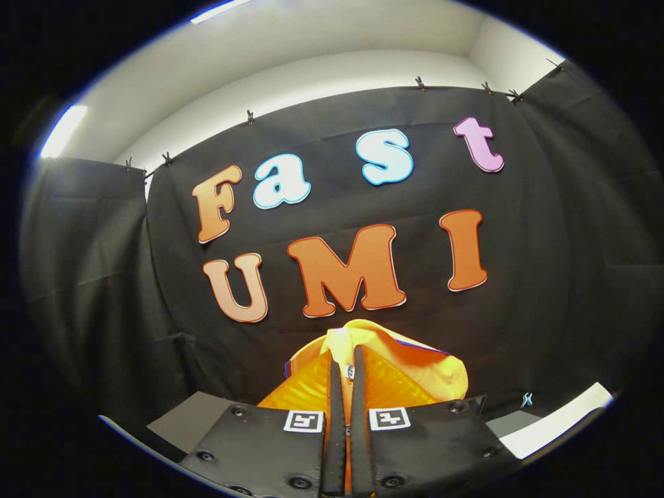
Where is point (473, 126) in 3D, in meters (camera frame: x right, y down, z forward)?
(0.609, -0.633, 0.680)

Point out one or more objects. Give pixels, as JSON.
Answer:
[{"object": "bright white strip", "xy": [561, 418]}, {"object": "grey panel", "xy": [193, 422]}, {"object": "orange garment", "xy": [382, 366]}, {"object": "black cloth wall", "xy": [561, 276]}]

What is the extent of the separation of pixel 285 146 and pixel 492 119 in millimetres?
995

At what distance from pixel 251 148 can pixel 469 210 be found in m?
0.95

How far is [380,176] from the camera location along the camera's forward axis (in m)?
0.75

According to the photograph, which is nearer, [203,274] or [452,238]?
[452,238]

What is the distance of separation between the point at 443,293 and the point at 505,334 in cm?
41.8

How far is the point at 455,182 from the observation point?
27.62 inches

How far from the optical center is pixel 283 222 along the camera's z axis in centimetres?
81.5

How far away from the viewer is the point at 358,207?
2.494 ft

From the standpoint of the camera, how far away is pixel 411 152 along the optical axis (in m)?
0.73

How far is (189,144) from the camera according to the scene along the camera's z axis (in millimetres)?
986

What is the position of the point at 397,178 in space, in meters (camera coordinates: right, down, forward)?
(0.231, -0.294, 0.739)

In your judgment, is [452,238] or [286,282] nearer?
[452,238]

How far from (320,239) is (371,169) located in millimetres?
348

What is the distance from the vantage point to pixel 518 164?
64.7 cm

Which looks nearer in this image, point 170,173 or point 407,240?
point 407,240

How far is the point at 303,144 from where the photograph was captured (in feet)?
2.65
